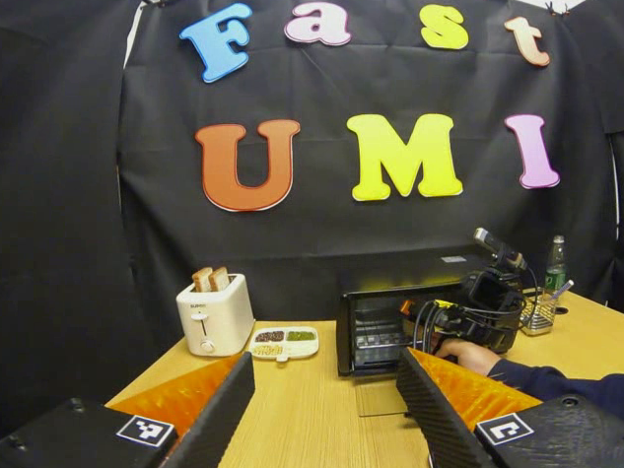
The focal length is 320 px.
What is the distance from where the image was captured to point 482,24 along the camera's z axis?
0.752 m

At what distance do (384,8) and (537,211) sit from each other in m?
0.935

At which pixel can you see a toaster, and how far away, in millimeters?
(214, 315), 562 millimeters

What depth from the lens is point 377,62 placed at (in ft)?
2.762

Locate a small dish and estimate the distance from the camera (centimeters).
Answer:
(285,342), 63.2 centimeters

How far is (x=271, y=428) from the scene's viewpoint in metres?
0.373

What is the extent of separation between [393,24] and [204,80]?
662 millimetres

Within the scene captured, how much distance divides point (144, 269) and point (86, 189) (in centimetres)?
32.0

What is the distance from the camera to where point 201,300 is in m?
0.554

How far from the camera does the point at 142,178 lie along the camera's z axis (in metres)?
0.795

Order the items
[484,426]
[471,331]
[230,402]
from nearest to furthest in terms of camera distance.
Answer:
1. [484,426]
2. [230,402]
3. [471,331]

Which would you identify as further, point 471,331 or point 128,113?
point 128,113

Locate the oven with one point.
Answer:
(392, 312)

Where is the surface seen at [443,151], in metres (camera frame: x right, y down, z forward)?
(0.386, -0.276, 0.842)

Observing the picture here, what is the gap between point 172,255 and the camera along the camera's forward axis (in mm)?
865

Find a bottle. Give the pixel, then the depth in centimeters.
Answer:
(556, 263), 60.5 centimeters

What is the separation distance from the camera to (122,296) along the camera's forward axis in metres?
0.760

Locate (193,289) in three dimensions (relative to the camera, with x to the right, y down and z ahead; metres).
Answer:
(-0.248, 0.132, 0.618)

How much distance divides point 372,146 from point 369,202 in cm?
18.5

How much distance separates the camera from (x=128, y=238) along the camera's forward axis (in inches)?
31.68

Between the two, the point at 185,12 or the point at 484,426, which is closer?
the point at 484,426

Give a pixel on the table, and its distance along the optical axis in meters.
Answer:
[313,450], 0.319 meters
